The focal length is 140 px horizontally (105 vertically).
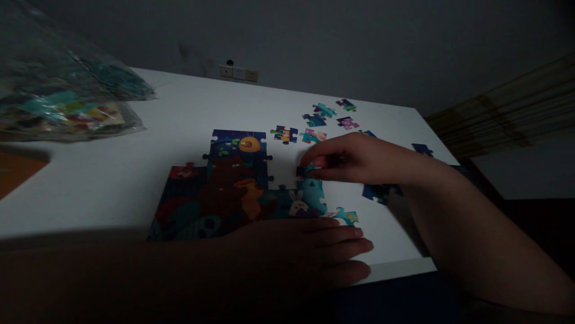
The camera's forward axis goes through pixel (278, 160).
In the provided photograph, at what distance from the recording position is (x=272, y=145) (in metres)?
0.25

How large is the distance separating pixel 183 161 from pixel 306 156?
0.18 m

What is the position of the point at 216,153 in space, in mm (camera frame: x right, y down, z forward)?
(-97, -14, 218)

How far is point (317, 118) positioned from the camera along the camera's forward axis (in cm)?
30.7

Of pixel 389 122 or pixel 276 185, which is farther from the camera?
pixel 389 122

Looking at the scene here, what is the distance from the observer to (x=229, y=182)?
0.654ft

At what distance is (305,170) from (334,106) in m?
0.25

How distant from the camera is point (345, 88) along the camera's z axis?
1.15m

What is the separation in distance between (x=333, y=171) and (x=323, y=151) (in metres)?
0.04

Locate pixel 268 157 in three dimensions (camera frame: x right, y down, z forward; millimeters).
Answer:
(-17, -5, 233)

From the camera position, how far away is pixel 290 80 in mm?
1144

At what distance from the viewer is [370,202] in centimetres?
22.9

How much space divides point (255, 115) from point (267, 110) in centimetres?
3.4

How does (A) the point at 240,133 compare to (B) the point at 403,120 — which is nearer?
(A) the point at 240,133

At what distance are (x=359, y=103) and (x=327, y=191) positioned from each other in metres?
0.34

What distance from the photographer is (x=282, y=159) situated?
9.33 inches

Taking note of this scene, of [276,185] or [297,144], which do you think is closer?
[276,185]

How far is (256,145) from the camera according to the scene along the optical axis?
24.1 centimetres

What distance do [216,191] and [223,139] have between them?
11.1 centimetres

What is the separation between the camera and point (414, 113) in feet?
1.33

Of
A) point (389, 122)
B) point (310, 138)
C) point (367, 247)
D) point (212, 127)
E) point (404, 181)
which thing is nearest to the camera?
point (404, 181)

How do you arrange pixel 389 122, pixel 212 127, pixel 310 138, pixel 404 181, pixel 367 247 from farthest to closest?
1. pixel 389 122
2. pixel 310 138
3. pixel 212 127
4. pixel 367 247
5. pixel 404 181

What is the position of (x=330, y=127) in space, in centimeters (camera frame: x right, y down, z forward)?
(11.4, -9.5, 30.3)
